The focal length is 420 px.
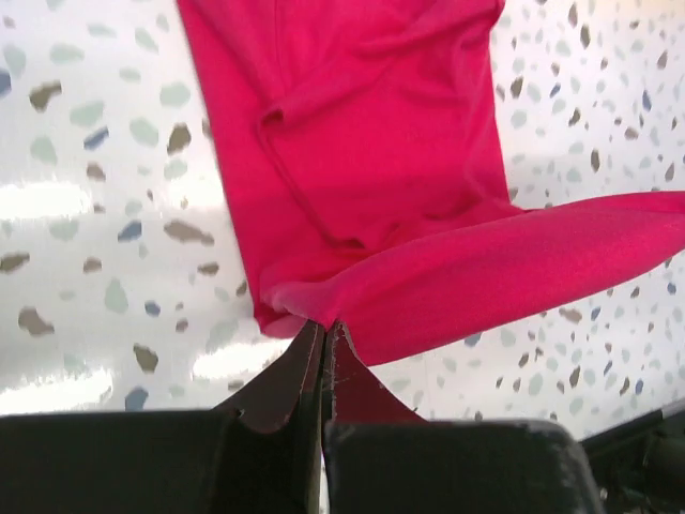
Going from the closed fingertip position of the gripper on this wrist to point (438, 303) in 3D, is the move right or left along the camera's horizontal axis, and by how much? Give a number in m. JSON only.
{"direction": "right", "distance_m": 0.042}

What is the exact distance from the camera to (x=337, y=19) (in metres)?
0.292

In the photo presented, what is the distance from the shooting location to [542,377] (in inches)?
14.94

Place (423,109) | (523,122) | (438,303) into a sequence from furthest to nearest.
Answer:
(523,122) > (423,109) > (438,303)

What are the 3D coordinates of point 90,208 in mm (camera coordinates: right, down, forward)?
(-153, -31, 244)

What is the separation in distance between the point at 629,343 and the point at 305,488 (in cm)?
46.6

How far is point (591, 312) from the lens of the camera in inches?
15.87

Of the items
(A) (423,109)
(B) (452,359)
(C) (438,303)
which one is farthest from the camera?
(B) (452,359)

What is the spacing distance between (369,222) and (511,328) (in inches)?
6.59

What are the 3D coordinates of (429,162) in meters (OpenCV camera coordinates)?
(0.061, -0.075, 0.319)

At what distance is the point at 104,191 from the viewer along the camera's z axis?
0.247m

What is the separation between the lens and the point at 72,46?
9.45 inches

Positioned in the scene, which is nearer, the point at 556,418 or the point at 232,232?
the point at 232,232

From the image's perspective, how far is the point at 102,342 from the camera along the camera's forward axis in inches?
9.74

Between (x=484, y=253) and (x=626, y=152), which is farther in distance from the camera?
(x=626, y=152)

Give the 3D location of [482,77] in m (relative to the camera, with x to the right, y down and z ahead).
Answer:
(0.106, -0.146, 0.331)

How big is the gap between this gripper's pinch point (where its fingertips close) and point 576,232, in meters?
0.115

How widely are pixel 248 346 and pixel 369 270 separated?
15.6cm

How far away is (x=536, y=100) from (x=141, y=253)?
0.349 meters

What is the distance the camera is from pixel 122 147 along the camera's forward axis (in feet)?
0.821

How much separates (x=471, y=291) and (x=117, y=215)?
0.691 feet

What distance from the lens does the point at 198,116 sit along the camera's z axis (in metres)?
0.266

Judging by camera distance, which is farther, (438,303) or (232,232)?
(232,232)

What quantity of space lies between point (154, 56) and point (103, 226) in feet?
0.361

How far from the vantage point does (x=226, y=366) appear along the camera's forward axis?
0.275 m

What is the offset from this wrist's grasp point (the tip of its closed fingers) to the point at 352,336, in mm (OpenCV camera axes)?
(9, 3, 4)

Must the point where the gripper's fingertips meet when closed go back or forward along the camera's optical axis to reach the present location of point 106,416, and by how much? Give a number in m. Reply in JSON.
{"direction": "back", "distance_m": 0.114}
